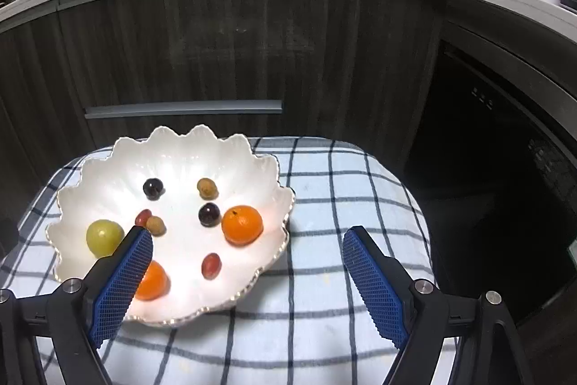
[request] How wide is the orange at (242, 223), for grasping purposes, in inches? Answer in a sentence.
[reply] The orange at (242, 223) has a width of 1.8 inches.
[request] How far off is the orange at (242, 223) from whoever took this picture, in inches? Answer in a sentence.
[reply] From the look of it, the orange at (242, 223) is 11.6 inches from the camera.
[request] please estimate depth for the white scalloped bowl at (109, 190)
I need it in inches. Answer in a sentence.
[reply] The z-distance from the camera to the white scalloped bowl at (109, 190) is 13.9 inches.
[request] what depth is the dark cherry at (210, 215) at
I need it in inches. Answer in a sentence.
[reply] The distance from the camera to the dark cherry at (210, 215) is 12.8 inches.
